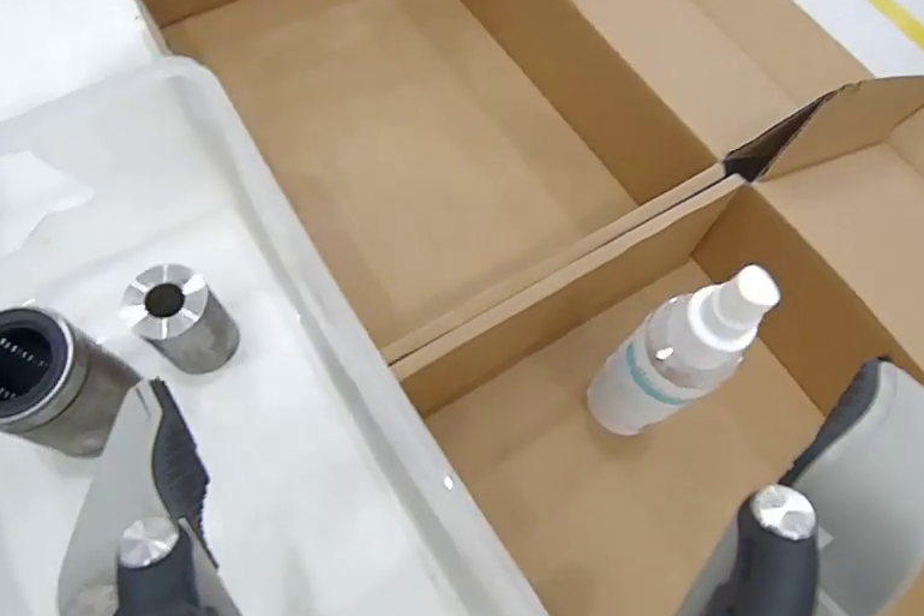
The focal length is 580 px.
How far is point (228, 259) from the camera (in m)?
0.318
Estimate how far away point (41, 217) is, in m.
0.265
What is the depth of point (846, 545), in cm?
8.3
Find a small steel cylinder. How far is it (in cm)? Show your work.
Pixel: (171, 306)
Edges: (134, 278), (232, 354)
Span in pixels = sqrt((232 - 134)^2 + (354 - 278)^2) = 124 px
Real span: about 5.6 cm
Depth = focal length * real span / span in pixels = 580 * 5.6 / 124 = 26.2 cm
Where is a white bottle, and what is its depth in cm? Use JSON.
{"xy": [688, 346], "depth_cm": 20.9}
